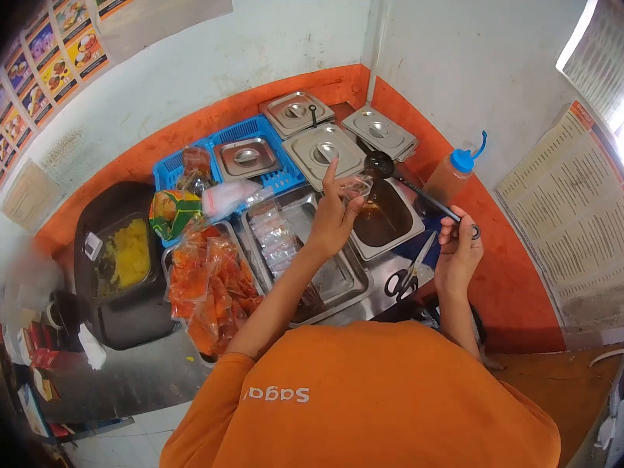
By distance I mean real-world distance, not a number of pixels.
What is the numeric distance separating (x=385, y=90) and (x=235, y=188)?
1.735 feet

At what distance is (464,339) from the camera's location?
0.912ft

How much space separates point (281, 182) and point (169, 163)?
0.37 meters

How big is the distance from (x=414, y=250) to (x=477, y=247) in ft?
0.85

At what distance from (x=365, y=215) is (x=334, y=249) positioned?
28.4 cm

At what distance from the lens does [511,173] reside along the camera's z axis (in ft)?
1.18

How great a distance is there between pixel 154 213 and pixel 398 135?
630mm

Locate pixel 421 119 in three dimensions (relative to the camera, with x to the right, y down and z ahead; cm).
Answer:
(29.3, -31.5, 55.2)

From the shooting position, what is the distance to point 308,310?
0.49 m

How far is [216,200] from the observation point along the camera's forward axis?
1.783 ft

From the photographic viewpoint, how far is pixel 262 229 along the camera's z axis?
21.65 inches

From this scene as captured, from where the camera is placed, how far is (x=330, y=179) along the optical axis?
13.73 inches

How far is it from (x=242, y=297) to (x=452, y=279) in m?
0.38

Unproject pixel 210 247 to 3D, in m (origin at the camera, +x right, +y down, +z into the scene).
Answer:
(-0.226, 0.029, 0.500)

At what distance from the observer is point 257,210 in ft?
1.84

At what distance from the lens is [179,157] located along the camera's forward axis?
0.63 metres

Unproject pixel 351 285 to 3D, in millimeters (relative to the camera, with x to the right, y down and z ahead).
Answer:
(88, 118, 529)

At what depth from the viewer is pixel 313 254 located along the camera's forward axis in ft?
1.16
